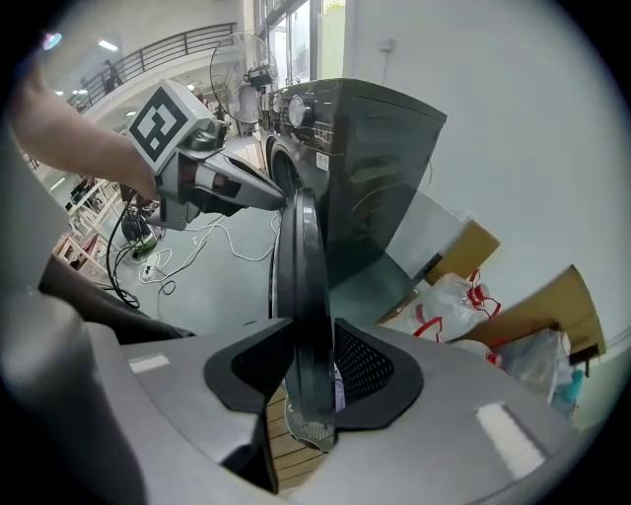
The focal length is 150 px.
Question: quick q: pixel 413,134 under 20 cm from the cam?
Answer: no

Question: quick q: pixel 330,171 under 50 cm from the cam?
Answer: yes

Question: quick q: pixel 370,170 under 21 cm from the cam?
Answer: no

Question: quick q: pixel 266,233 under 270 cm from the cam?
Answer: yes

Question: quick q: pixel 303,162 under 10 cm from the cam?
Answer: no

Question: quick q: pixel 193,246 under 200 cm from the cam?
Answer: yes

